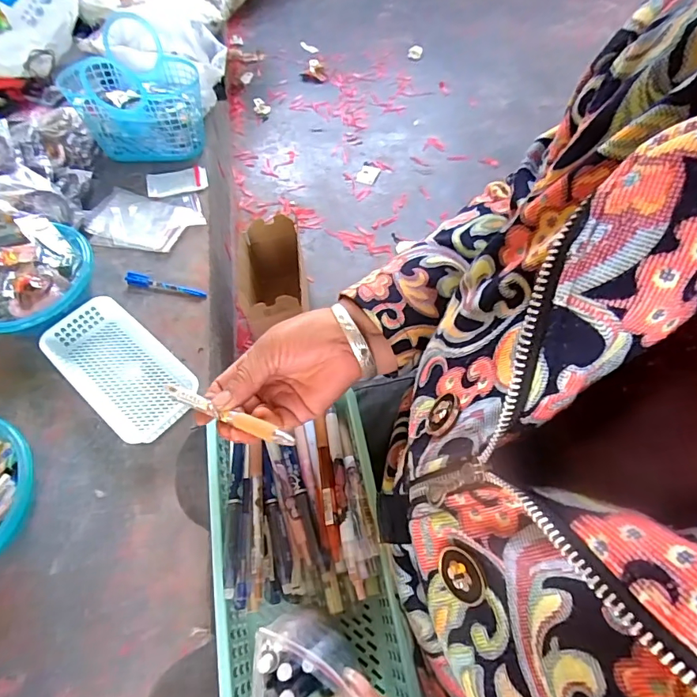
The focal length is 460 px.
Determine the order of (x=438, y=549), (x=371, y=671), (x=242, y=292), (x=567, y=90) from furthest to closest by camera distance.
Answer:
(x=567, y=90), (x=242, y=292), (x=371, y=671), (x=438, y=549)

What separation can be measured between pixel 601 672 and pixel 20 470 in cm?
69.0

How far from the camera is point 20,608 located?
583mm

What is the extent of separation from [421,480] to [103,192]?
102.0 centimetres

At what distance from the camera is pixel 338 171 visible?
1289mm

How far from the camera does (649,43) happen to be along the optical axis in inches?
7.51

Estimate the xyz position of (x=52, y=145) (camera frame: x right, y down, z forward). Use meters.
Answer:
(-0.626, -0.429, 0.957)

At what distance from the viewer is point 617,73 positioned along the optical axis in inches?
8.04

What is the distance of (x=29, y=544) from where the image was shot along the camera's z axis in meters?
0.62

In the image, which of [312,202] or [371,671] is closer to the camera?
[371,671]

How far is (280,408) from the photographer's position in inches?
13.58

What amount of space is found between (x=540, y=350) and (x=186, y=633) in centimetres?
60.6

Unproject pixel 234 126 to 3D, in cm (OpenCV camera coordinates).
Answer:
(-35.4, -68.9, 140.9)

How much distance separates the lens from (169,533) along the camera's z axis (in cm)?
63.3

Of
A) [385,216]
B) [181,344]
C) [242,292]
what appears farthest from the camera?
[385,216]

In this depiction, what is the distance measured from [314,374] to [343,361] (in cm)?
2.4

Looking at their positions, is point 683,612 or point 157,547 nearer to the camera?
point 683,612

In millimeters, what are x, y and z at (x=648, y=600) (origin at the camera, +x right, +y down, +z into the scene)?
(75, 63, 118)

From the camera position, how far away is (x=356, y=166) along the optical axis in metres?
1.28

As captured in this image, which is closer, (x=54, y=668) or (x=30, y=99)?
(x=54, y=668)

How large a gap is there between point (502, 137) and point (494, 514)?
1.36 m

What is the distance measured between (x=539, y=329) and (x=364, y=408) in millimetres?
304

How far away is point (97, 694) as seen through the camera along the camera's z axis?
1.772ft
